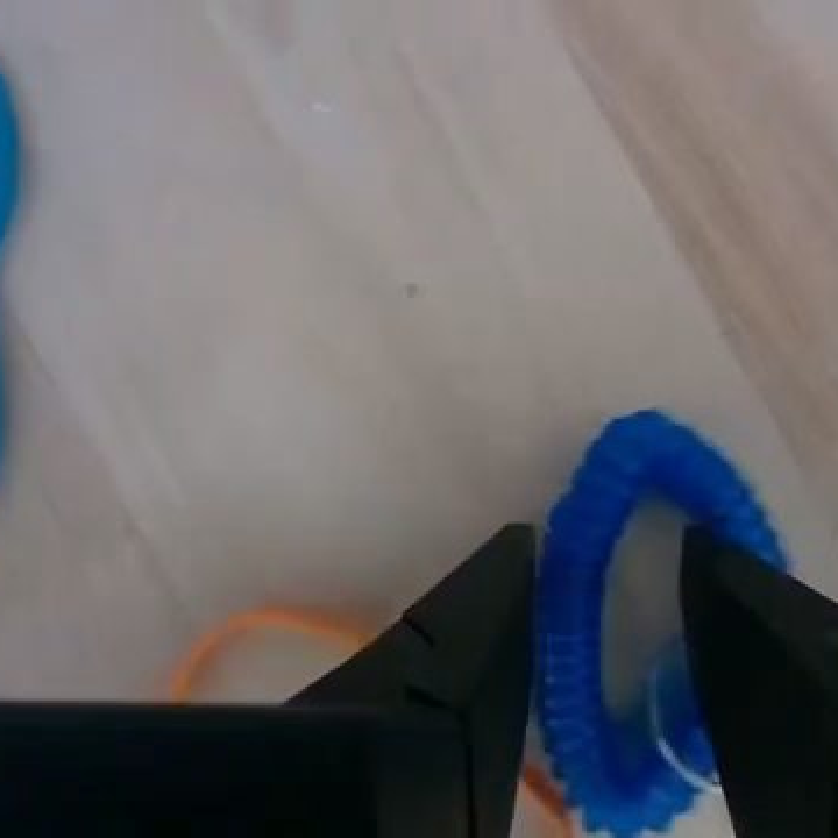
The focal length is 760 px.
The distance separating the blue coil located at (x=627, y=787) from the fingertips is 0.034 m.
